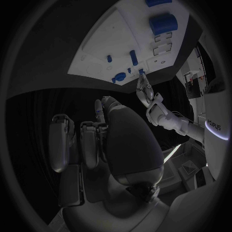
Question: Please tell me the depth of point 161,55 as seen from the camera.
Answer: Roughly 6.9 in

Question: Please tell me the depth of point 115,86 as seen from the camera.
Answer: Roughly 19.5 in

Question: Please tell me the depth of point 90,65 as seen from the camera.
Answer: Roughly 7.4 in

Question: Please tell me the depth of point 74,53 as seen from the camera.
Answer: Roughly 5.0 in

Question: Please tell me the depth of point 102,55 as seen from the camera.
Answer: Roughly 5.9 in

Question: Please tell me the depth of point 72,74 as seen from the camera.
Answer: Roughly 7.5 in

